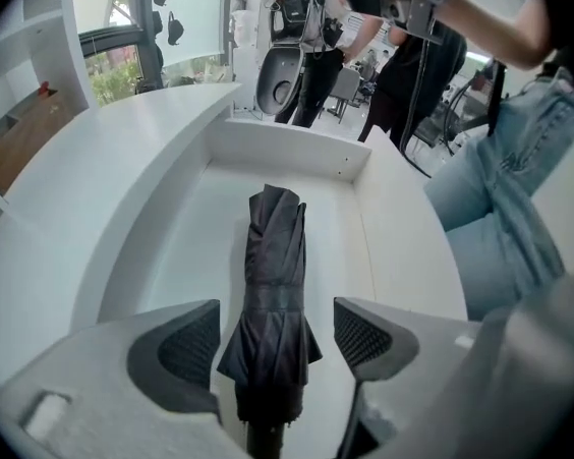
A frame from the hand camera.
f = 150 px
[INFO] measured depth of the surface at (230, 205): 21.2 centimetres.
[INFO] shallower of the surface at (215, 150) and the surface at (255, 281): The surface at (255, 281).
[INFO] farther one between the surface at (422, 220) and the surface at (207, 228): The surface at (207, 228).
[INFO] spatial distance the surface at (215, 150) to the surface at (255, 281): 23.9 centimetres.
[INFO] the surface at (223, 321) depth: 14.1 centimetres.
[INFO] Euclidean distance the surface at (337, 223) to the surface at (230, 205): 16.0 centimetres.
[INFO] depth at the surface at (337, 223): 22.5 centimetres.
